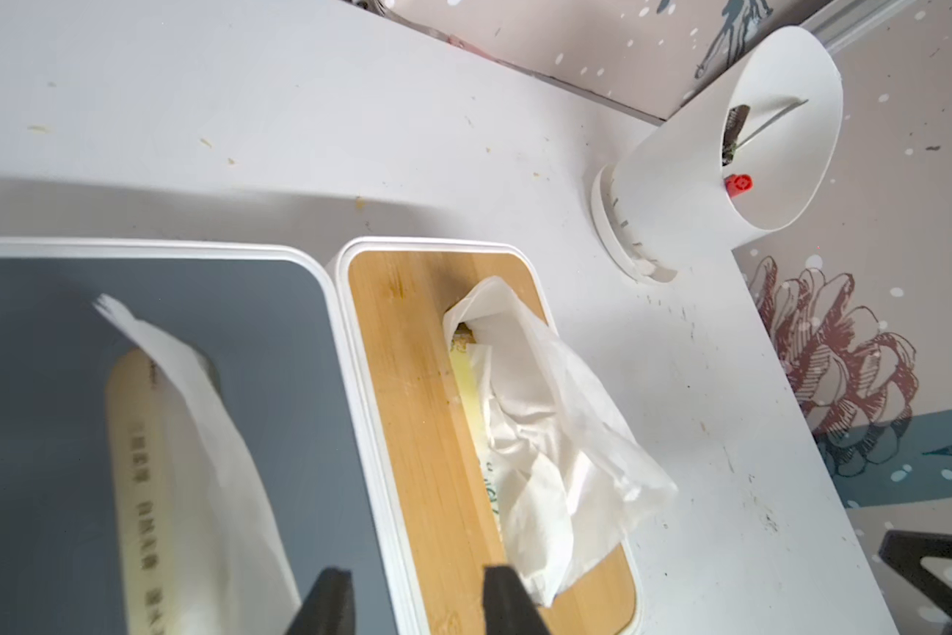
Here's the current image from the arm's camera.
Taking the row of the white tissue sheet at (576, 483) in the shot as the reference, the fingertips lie below it.
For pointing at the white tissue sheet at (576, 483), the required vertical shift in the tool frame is down.
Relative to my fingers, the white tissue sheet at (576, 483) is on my right.
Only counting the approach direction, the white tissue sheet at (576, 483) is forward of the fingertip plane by 78 millimetres.
